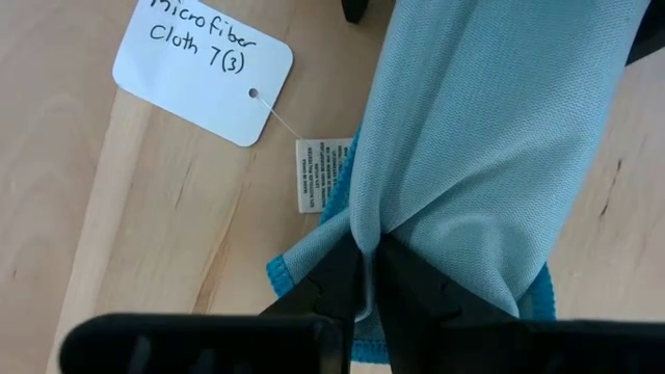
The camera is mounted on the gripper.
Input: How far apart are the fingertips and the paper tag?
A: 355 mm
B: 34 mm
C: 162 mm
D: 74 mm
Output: D
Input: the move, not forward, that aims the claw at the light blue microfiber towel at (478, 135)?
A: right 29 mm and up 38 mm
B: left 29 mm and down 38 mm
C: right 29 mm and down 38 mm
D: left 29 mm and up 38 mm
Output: A
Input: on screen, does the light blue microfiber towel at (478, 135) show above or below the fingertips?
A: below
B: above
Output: B
